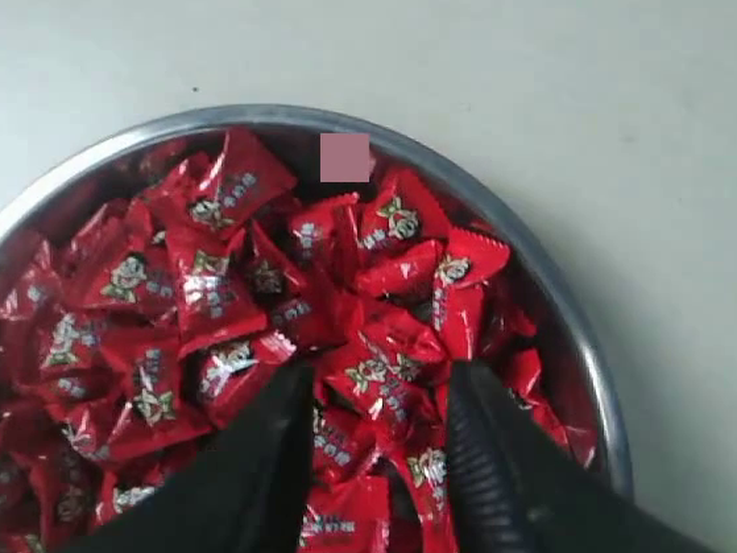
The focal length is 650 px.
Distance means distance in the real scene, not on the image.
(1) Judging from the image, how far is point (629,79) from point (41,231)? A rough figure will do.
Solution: In the real scene, point (629,79) and point (41,231) are separated by 9 in, point to point.
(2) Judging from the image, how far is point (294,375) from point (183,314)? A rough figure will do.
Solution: In the real scene, point (294,375) and point (183,314) are separated by 4 in, point to point.
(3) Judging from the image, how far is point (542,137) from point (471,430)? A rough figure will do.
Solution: In the real scene, point (542,137) and point (471,430) are separated by 7 in, point to point.
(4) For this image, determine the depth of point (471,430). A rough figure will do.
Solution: The distance from the camera to point (471,430) is 4 in.
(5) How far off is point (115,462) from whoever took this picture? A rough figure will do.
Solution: The estimated depth of point (115,462) from the camera is 8 in.
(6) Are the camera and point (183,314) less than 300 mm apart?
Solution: yes
